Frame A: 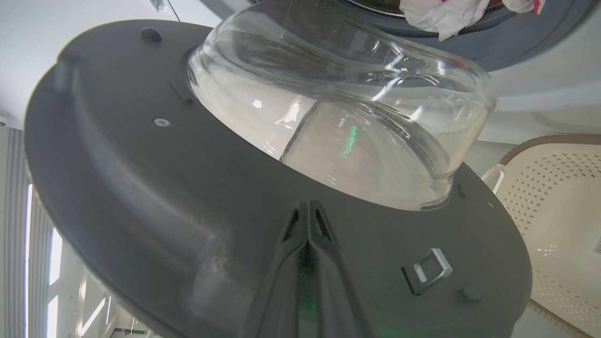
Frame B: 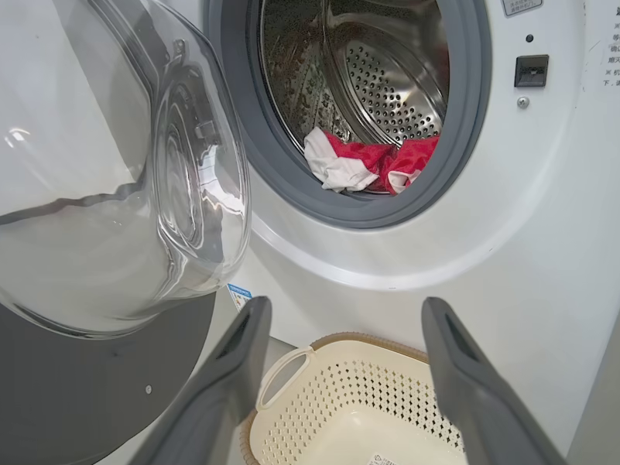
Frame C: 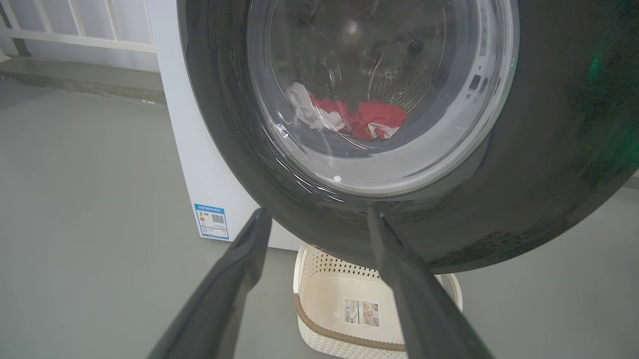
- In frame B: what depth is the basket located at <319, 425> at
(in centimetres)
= 56.5
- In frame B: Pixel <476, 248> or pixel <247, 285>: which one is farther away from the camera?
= pixel <247, 285>
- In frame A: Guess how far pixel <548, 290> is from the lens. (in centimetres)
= 33.6
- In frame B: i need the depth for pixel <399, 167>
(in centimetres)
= 46.3
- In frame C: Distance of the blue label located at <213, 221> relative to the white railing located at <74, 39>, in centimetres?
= 137.2
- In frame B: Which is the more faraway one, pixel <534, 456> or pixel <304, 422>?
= pixel <304, 422>
